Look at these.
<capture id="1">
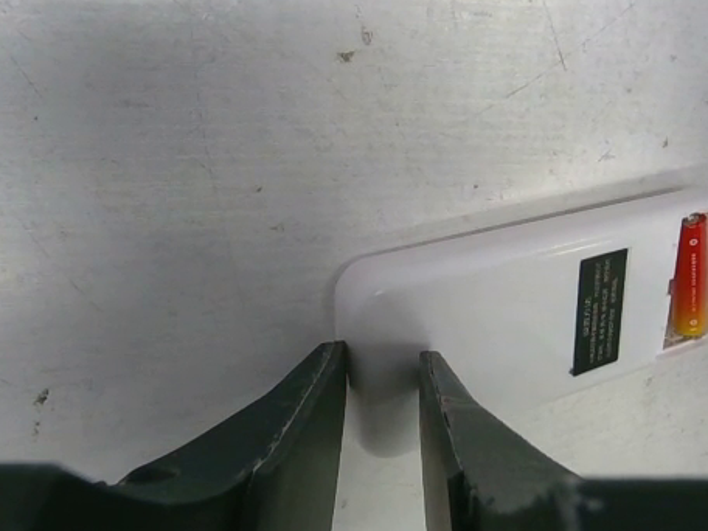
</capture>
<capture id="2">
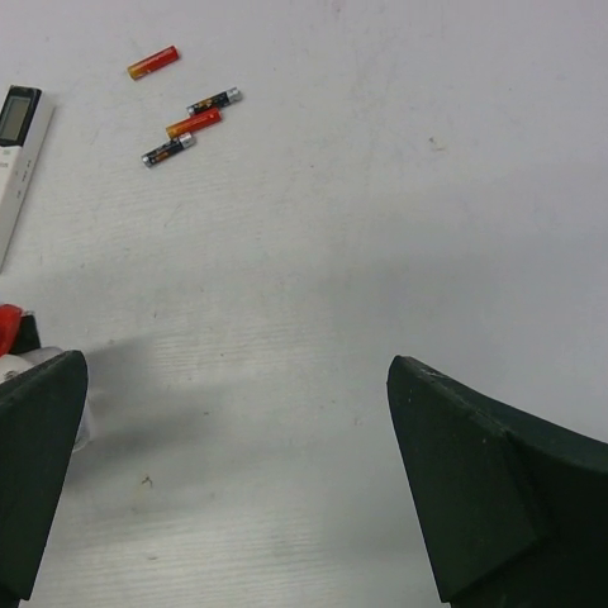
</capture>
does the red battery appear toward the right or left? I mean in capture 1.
right
